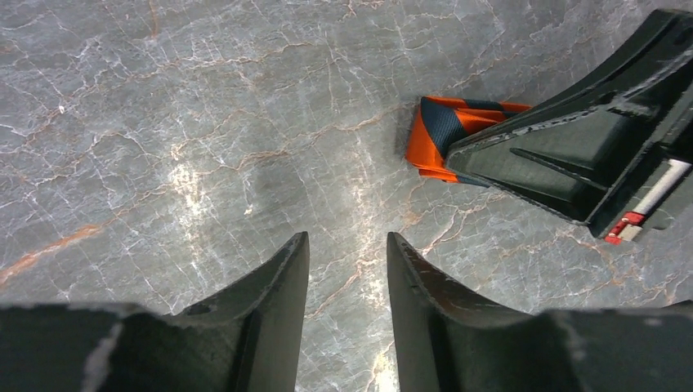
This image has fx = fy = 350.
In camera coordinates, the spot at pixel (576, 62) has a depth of 25.5 cm.
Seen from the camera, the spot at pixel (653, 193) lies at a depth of 15.8 cm.
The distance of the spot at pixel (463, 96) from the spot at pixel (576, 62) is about 9.6 cm.
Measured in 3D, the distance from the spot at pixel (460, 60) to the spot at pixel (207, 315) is 22.1 cm.
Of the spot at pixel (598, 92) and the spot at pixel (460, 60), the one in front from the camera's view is the spot at pixel (598, 92).
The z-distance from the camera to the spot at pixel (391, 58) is 21.8 cm.
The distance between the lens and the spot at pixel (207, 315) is 6.7 cm.
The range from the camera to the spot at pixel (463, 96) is 23.5 cm.
